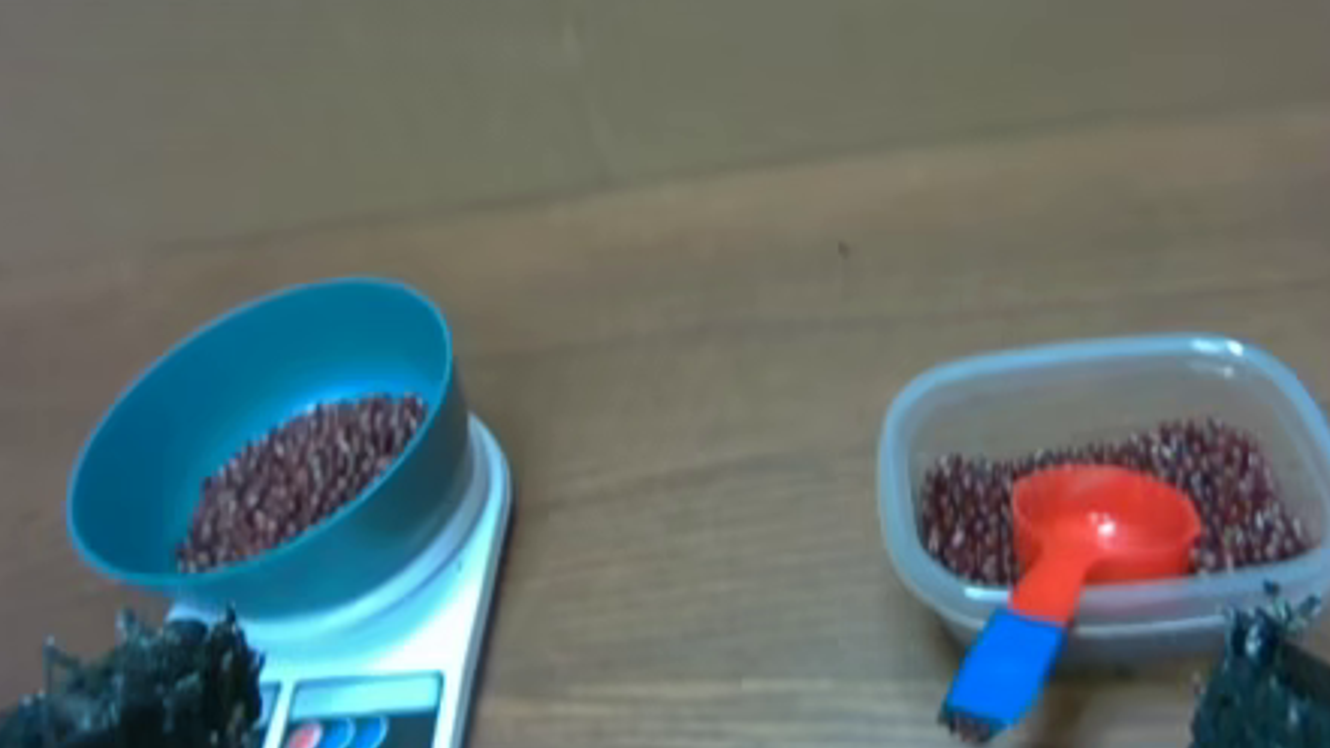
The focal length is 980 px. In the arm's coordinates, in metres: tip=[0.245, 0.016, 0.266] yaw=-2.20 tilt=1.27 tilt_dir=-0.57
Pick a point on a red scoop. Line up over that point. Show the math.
Red scoop: at (1099, 520)
Spot straight below the gripper: below the picture
Error right in the picture: about 0.094 m
Error up in the picture: about 0.167 m
Picture right, in the arm's axes = (cos(yaw), sin(yaw)) = (cos(-2.20), sin(-2.20)) = (-0.589, -0.808)
Picture up, in the arm's axes = (-sin(yaw), cos(yaw)) = (0.808, -0.589)
Move = error right * picture right + error up * picture up = 0.094 * (-0.589, -0.808) + 0.167 * (0.808, -0.589) = (0.080, -0.174) m
Target = tip + move = (0.245, 0.016) + (0.080, -0.174) = (0.325, -0.158) m
Length of the move = sqrt(0.080^2 + (-0.174)^2) = 0.192 m
Lined up to begin with (within 0.02 m)? 0.192 >= 0.02, so no
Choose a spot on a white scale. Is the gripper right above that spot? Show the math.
White scale: at (369, 668)
Spot straight below the gripper: below the picture
Error right in the picture: about -0.201 m
Error up in the picture: about 0.154 m
Picture right, in the arm's axes = (cos(yaw), sin(yaw)) = (cos(-2.20), sin(-2.20)) = (-0.589, -0.808)
Picture up, in the arm's axes = (-sin(yaw), cos(yaw)) = (0.808, -0.589)
Move = error right * picture right + error up * picture up = -0.201 * (-0.589, -0.808) + 0.154 * (0.808, -0.589) = (0.243, 0.072) m
Target = tip + move = (0.245, 0.016) + (0.243, 0.072) = (0.488, 0.088) m
Length of the move = sqrt(0.243^2 + 0.072^2) = 0.253 m
Lined up (within 0.02 m)? 0.253 >= 0.02, so no
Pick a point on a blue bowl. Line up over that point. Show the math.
Blue bowl: at (336, 339)
Spot straight below the gripper: below the picture
Error right in the picture: about -0.240 m
Error up in the picture: about 0.303 m
Picture right, in the arm's axes = (cos(yaw), sin(yaw)) = (cos(-2.20), sin(-2.20)) = (-0.589, -0.808)
Picture up, in the arm's axes = (-sin(yaw), cos(yaw)) = (0.808, -0.589)
Move = error right * picture right + error up * picture up = -0.240 * (-0.589, -0.808) + 0.303 * (0.808, -0.589) = (0.386, 0.015) m
Target = tip + move = (0.245, 0.016) + (0.386, 0.015) = (0.631, 0.031) m
Length of the move = sqrt(0.386^2 + 0.015^2) = 0.386 m
Lined up to begin with (within 0.02 m)? 0.386 >= 0.02, so no
